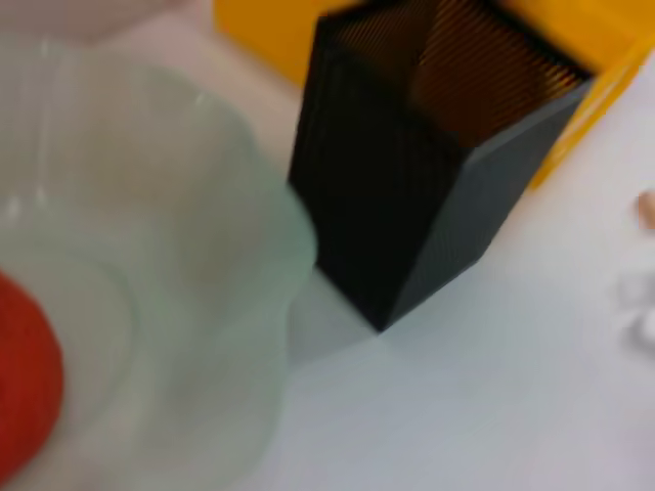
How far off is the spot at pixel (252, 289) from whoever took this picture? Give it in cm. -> Roughly 23.9 cm.
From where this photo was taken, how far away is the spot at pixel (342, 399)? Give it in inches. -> Roughly 10.0 in.
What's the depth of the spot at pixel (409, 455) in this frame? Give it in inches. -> Roughly 9.7 in.
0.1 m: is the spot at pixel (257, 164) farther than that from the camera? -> Yes.
